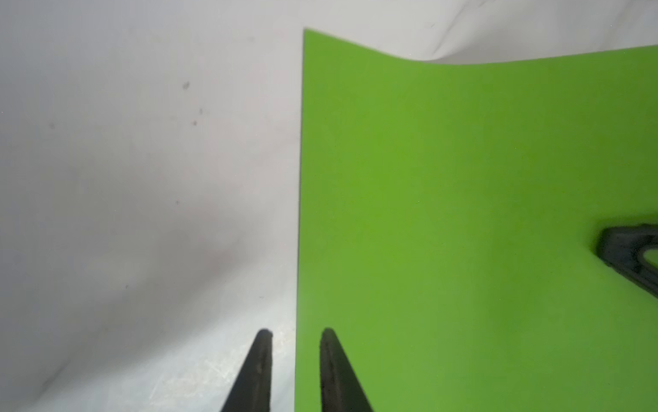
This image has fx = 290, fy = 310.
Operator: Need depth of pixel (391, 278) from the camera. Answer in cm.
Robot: roughly 16.5 cm
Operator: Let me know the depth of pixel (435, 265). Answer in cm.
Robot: roughly 17.3 cm
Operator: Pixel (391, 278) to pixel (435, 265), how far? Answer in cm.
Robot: roughly 2.8 cm
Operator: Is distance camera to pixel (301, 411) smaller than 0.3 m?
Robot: yes
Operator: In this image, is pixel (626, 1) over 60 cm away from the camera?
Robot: no
